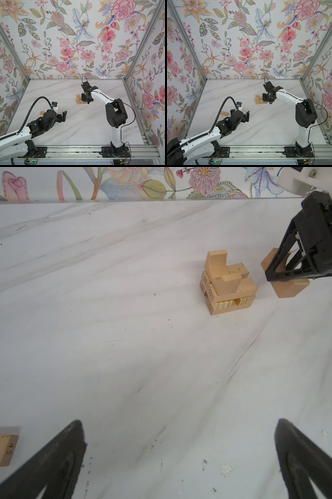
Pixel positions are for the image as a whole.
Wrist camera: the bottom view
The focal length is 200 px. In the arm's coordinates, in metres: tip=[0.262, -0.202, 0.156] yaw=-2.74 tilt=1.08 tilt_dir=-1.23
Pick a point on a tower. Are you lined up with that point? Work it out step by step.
Tower: at (228, 287)
Where the gripper would land, going straight down: (162, 452)
Error right in the picture ≈ 0.083 m
Error up in the picture ≈ 0.182 m
Picture right, in the arm's axes = (cos(yaw), sin(yaw)) = (cos(-2.74), sin(-2.74)) = (-0.920, -0.391)
Picture up, in the arm's axes = (-sin(yaw), cos(yaw)) = (0.391, -0.920)
Move = error right × picture right + error up × picture up = 0.083 × (-0.920, -0.391) + 0.182 × (0.391, -0.920) = (-0.005, -0.200) m
New position = tip + move = (0.262, -0.202) + (-0.005, -0.200) = (0.257, -0.402) m
Length of the move = √((-0.005)² + (-0.200)²) = 0.200 m
Lined up (within 0.02 m)? 0.200 ≥ 0.02, so no
